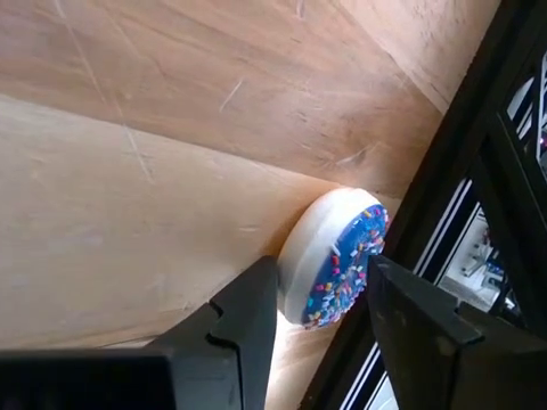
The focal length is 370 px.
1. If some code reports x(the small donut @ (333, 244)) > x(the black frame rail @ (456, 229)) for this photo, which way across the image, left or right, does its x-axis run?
Left
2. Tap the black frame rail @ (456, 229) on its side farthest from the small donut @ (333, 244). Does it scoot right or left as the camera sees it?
Left
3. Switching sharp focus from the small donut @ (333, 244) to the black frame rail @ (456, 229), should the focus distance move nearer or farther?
Farther
